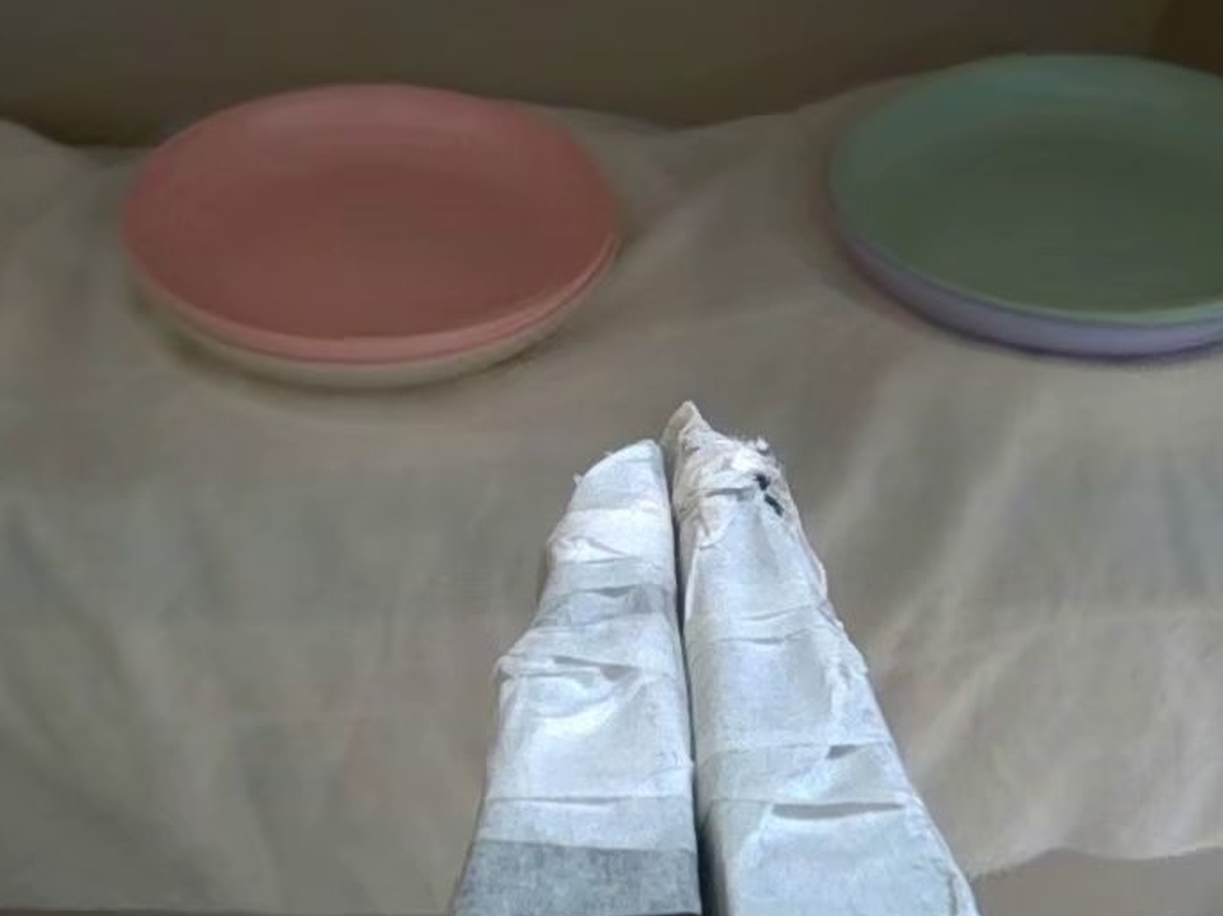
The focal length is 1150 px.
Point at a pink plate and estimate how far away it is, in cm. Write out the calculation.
Position in the image: (370, 219)
Endpoints: (125, 223), (613, 223)
Size in the image = 613 - 125 = 488 px
Real size ≈ 19.0 cm
Distance from the camera = focal length · real size / size in the image = 1150 · 19.0 / 488 = 44.8 cm
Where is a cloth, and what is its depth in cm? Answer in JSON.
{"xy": [7, 618], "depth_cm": 41.3}
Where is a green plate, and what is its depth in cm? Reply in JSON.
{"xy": [1088, 187], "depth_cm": 48.1}
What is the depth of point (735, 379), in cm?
42.6
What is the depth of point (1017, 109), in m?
0.514
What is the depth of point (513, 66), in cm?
61.2
